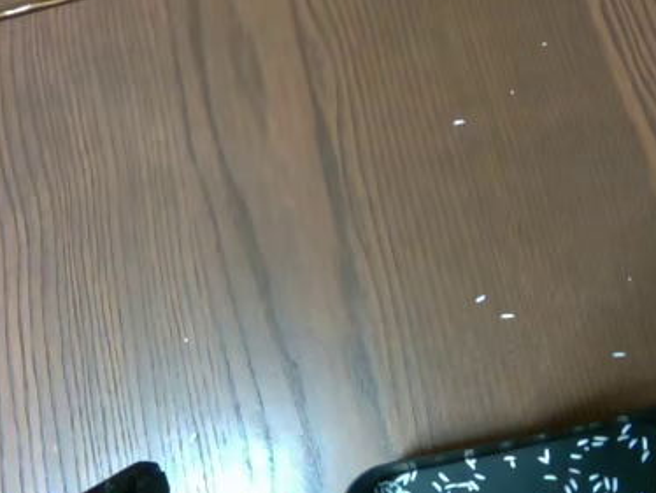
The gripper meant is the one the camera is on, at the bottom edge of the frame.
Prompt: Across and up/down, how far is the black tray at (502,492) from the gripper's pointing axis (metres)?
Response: 0.05 m to the right, then 0.16 m down

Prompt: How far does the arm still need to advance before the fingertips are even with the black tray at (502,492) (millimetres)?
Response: 160 mm

